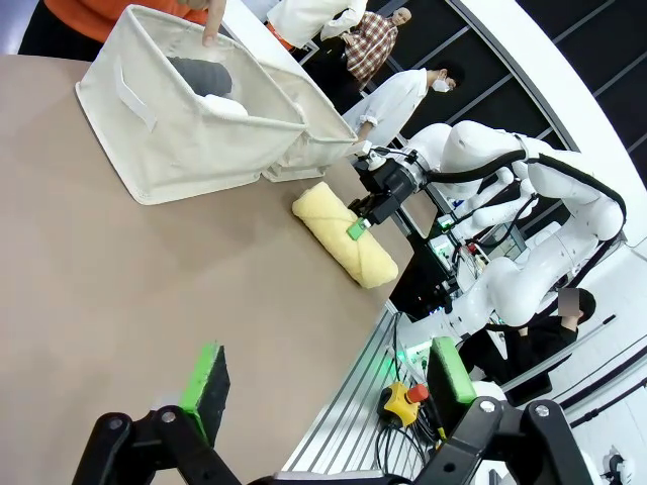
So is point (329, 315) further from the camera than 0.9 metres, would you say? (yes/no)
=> No
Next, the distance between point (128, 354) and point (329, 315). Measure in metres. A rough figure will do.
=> 0.33 metres
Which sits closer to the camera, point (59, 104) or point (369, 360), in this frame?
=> Point (59, 104)
